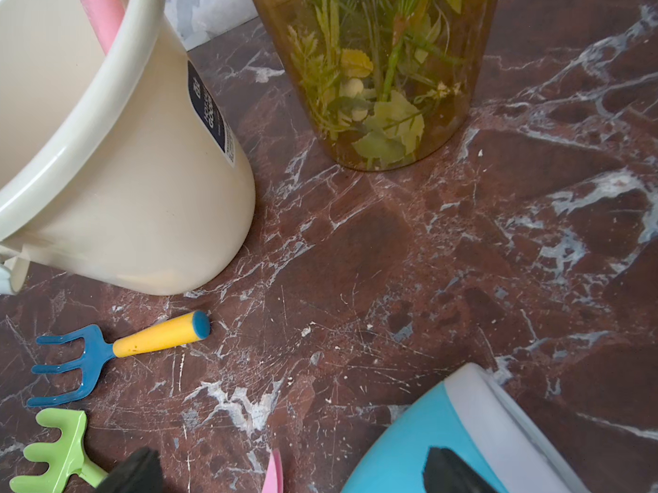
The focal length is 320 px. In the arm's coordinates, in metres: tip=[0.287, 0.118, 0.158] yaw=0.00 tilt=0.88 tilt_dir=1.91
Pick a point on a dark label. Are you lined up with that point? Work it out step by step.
Dark label: at (203, 102)
Where the gripper would land if lowered straight down: (371, 429)
Gap right in the image ≈ -0.078 m
Gap up in the image ≈ 0.194 m
Image right, in the arm's axes = (cos(yaw), sin(yaw)) = (cos(0.00), sin(0.00)) = (1.000, 0.000)
Image up, in the arm's axes = (-sin(yaw), cos(yaw)) = (0.000, 1.000)
Move = gap right × image right + gap up × image up = -0.078 × (1.000, 0.000) + 0.194 × (0.000, 1.000) = (-0.078, 0.194) m
Target = tip + move = (0.287, 0.118) + (-0.078, 0.194) = (0.209, 0.312) m
Length of the move = √((-0.078)² + 0.194²) = 0.209 m
Lined up (within 0.02 m)? 0.209 ≥ 0.02, so no
